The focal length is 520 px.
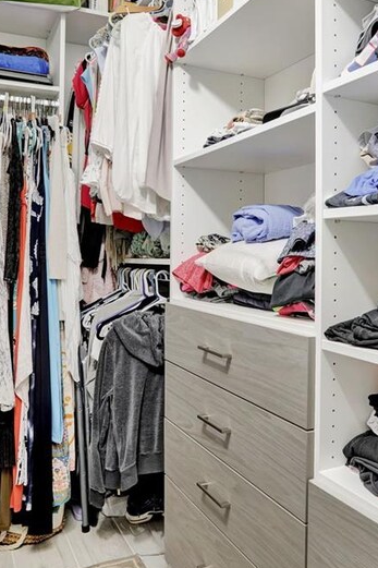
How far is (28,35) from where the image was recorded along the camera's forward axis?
2455mm

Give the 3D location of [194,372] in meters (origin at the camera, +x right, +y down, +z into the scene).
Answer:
(0.02, 0.26, 1.59)

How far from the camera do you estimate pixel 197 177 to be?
179 centimetres

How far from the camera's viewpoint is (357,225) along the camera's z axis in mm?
1155

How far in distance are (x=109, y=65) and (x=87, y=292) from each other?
98 cm

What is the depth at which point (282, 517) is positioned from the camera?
3.97 feet

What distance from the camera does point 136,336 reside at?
195 centimetres

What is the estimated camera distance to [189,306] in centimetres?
164

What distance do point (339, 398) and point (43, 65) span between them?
185 cm

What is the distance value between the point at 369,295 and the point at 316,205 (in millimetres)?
244

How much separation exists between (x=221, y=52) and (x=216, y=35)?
126mm

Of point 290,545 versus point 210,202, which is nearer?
point 290,545

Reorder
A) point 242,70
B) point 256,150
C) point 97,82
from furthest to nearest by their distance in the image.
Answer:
point 97,82
point 242,70
point 256,150

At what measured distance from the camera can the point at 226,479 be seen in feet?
4.68

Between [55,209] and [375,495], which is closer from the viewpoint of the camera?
[375,495]

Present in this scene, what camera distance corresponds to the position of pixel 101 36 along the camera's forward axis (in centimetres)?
211

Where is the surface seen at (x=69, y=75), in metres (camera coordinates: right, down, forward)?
(-0.59, -1.03, 2.49)

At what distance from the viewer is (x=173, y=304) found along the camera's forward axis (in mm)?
1733

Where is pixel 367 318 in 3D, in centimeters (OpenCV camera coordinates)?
(36, 7, 106)

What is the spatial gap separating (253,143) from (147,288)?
0.95m

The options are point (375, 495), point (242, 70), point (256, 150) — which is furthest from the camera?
point (242, 70)

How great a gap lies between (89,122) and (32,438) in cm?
132

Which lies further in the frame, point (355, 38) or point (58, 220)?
point (58, 220)
